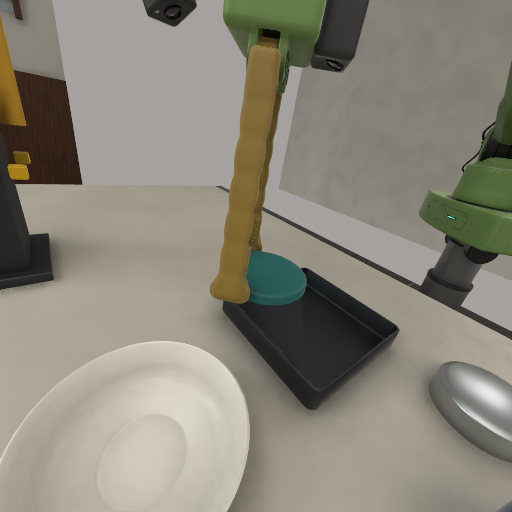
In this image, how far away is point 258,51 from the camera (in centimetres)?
11.6

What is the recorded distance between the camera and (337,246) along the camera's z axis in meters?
2.826

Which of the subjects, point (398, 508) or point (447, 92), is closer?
point (398, 508)

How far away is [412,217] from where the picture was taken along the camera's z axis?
11.145ft

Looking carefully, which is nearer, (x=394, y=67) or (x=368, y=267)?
(x=368, y=267)

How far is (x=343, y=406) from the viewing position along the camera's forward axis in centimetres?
25.7

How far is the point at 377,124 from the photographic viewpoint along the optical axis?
355.5 centimetres

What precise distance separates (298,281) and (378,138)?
13.752ft

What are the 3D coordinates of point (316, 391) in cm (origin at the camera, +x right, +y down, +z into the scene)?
(5.7, 12.8, 23.0)

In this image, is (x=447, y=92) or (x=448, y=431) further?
(x=447, y=92)

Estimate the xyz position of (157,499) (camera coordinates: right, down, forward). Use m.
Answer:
(-0.068, 0.167, 0.168)

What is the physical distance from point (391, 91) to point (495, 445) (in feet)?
14.041

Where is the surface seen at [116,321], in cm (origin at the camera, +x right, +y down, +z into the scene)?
(-17.8, 8.3, 31.0)

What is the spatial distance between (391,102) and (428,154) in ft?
3.005

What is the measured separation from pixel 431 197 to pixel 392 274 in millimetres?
1705

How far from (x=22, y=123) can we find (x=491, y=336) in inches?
30.24

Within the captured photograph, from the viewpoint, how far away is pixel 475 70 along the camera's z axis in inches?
105.47

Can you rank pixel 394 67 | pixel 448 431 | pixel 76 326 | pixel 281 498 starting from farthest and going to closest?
pixel 394 67
pixel 76 326
pixel 448 431
pixel 281 498

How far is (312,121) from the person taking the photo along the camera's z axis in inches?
173.31

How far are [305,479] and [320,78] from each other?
204.20 inches

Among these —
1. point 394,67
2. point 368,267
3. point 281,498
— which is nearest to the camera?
point 281,498

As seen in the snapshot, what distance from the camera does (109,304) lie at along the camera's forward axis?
0.335 metres

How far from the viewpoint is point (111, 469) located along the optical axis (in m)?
0.178
